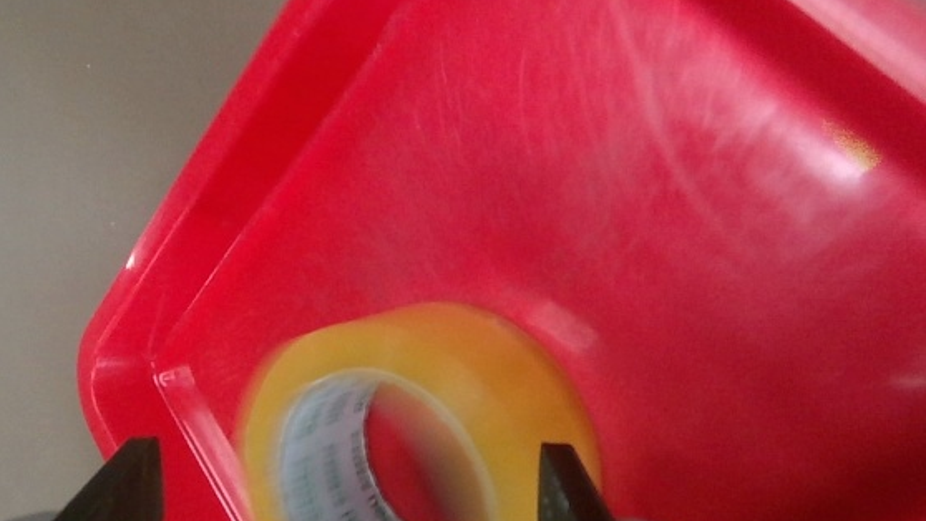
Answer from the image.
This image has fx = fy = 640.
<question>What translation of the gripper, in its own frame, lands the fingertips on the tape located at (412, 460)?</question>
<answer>right 0.017 meters; down 0.040 meters; forward 0.076 meters</answer>
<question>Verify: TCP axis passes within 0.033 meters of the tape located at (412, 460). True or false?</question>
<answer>false</answer>
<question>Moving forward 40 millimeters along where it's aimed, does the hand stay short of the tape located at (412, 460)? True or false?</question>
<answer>true</answer>
